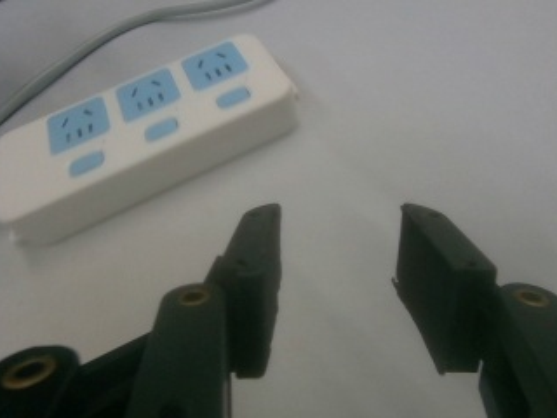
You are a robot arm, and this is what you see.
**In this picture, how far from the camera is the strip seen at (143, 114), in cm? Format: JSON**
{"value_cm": 21.7}

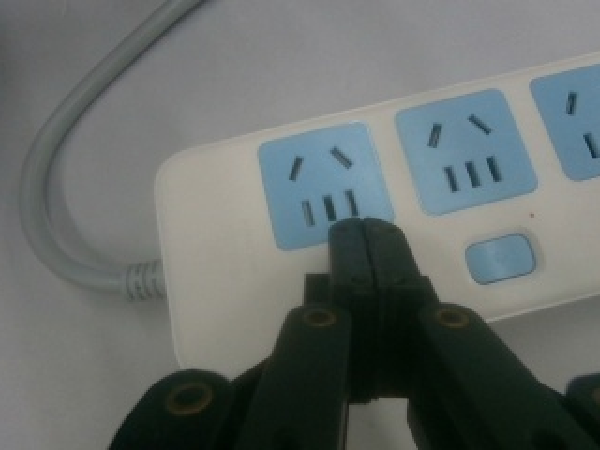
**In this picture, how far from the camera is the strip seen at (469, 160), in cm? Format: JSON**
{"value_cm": 11.5}

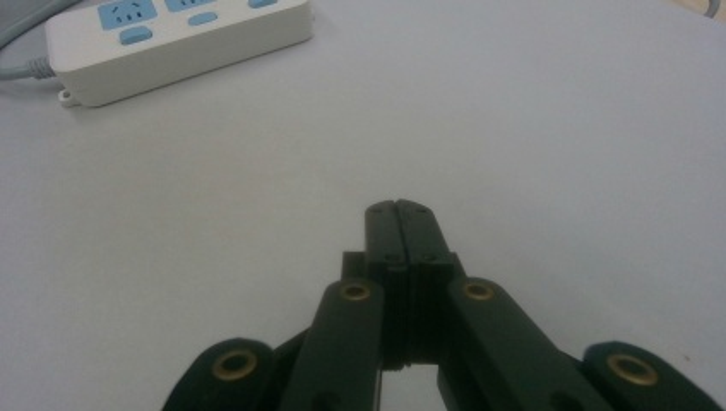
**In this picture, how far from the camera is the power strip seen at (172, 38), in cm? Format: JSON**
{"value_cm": 23.2}

